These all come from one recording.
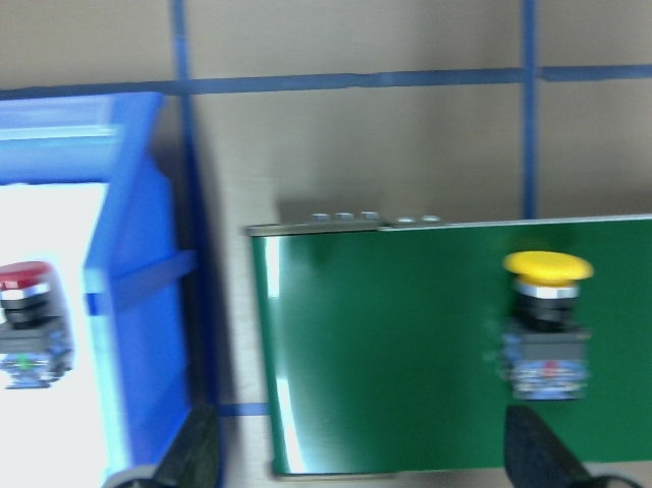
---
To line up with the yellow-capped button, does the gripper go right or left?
Right

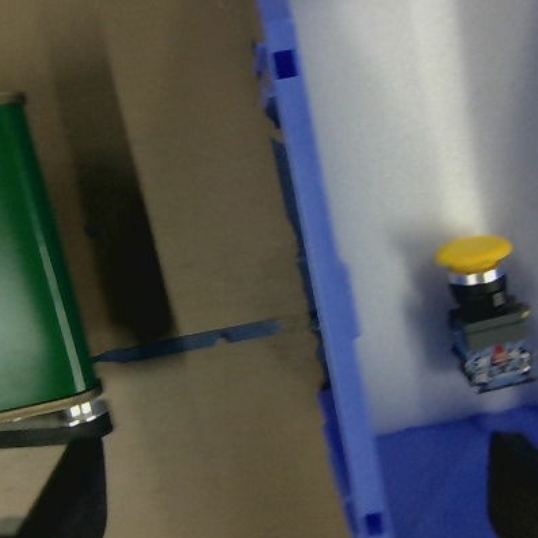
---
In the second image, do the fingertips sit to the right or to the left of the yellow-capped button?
Left

